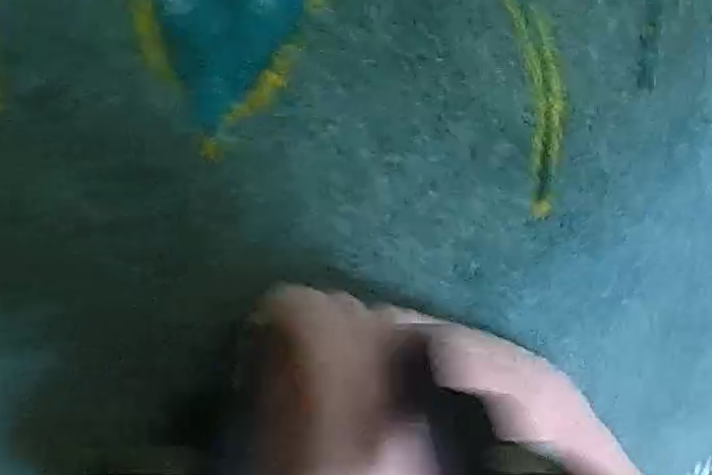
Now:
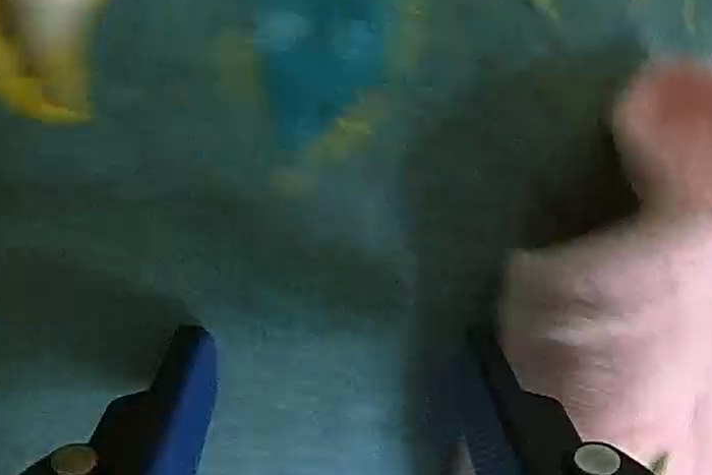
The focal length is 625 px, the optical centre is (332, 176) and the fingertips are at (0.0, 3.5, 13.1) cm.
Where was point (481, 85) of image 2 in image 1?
[412, 18]
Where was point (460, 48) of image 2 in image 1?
out of view
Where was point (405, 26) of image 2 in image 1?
out of view
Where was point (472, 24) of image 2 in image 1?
out of view
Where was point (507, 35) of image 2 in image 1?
out of view
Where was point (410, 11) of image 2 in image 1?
out of view
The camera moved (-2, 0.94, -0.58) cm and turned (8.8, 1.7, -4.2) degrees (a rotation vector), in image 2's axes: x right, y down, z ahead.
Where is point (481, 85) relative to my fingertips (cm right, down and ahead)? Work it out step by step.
In image 1: (412, 18)
Lens distortion: small
Corrected for the turn = (412, 18) rotated by (-8.8, -1.7, 4.2) degrees = (399, 123)
Disparity in x = 399 - 481 = -82 px
Pixels from centre = 399 - 332 = 67 px
Depth = (focal length · move right - pixels from centre · move ahead) / disparity = (625 · (-2) - 67 · (-0.58)) / (-82) = (-1250 - (-38.86)) / (-82) = -1211.14 / (-82) = 14.8 cm
Right of the camera = (x - centre x) · depth / focal length = (481 - 332) · 14.8 / 625 = 3.5 cm
Down from the camera = (y - centre y) · depth / focal length = (85 - 176) · 14.8 / 625 = -2.2 cm
Offset = (right, down, depth) - fingertips = (3.5, -2.2, 14.8) - (0.0, 3.5, 13.1) = (3.5, -5.7, 1.7) cm
Would closing now pinch that exact spot? no
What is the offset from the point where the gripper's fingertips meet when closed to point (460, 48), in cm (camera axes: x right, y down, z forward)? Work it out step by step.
In image 1: out of view, so can't triangulate
Estimated depth ≈ 14.3 cm
Right of the camera = (x - centre x) · depth / focal length = (460 - 332) · 14.3 / 625 = 2.9 cm
Down from the camera = (y - centre y) · depth / focal length = (48 - 176) · 14.3 / 625 = -2.9 cm
Offset = (right, down, depth) - fingertips = (2.9, -2.9, 14.3) - (0.0, 3.5, 13.1) = (2.9, -6.4, 1.2) cm
Would closing now pinch that exact spot? no
